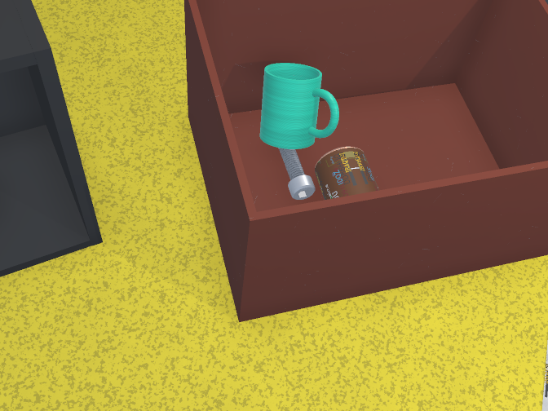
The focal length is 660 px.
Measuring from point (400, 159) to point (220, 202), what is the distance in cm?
28.4

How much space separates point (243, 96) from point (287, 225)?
33.9 cm

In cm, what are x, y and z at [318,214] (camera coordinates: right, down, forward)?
(3.9, 0.7, 57.8)

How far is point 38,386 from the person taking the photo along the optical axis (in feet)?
2.26

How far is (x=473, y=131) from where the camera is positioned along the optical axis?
919mm

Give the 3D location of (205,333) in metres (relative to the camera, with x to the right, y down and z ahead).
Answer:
(-0.074, 0.140, 0.733)

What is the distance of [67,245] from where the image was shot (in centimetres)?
76.2

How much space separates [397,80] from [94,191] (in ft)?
1.43

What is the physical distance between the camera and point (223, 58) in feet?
2.65

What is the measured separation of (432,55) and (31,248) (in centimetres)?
56.7

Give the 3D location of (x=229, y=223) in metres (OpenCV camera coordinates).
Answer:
(-0.045, 0.019, 0.681)

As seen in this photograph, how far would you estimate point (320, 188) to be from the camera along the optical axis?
845 millimetres

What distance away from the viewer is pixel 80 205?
2.313 feet

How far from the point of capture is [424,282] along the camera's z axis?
78.9 cm

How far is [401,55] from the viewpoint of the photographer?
0.88 m

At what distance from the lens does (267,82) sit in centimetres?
78.4
